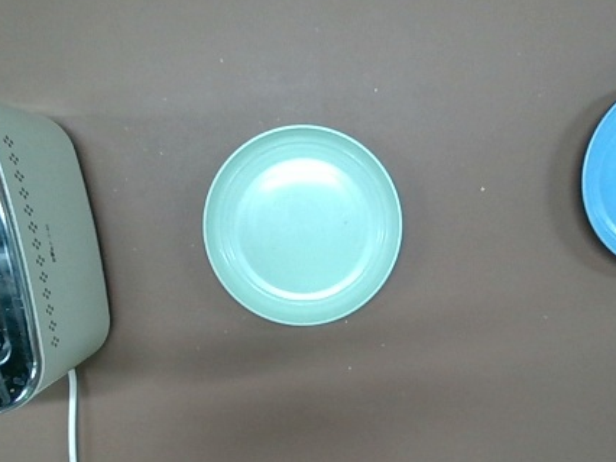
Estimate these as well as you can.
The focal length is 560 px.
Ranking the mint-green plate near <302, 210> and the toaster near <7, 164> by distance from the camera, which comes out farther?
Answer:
the mint-green plate
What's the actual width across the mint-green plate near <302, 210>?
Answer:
19.7 centimeters
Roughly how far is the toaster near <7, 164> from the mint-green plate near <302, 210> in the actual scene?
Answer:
27.0 centimeters
